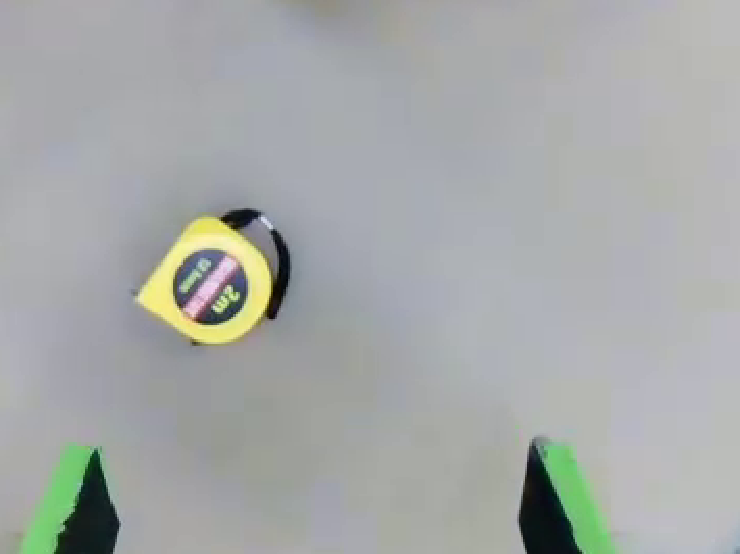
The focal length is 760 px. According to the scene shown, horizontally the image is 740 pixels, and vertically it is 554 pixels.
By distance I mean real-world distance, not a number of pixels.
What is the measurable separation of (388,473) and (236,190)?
0.583ft

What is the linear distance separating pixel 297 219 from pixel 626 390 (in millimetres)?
219

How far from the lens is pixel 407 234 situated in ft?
1.345

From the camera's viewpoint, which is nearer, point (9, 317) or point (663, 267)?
point (9, 317)

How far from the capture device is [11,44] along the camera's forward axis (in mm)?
373

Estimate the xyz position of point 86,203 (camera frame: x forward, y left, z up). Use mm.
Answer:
(385, 151, 39)

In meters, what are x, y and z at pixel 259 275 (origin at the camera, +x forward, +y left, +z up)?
(0.379, 0.055, 0.000)

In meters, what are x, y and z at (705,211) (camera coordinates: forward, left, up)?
(0.435, -0.207, 0.038)

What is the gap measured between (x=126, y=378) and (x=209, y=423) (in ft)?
0.170

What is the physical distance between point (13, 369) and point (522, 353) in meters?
0.284

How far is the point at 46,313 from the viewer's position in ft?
1.265

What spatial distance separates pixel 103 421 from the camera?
39.3 cm

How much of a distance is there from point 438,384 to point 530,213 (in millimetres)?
108

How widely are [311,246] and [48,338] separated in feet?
0.500

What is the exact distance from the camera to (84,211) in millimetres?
385

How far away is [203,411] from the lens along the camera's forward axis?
0.401 meters

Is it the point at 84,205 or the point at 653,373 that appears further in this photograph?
the point at 653,373

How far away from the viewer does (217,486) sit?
1.326 feet

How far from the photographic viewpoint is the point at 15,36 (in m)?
0.373

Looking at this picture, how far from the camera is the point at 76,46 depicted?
0.379m

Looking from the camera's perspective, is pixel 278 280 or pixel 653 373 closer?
pixel 278 280
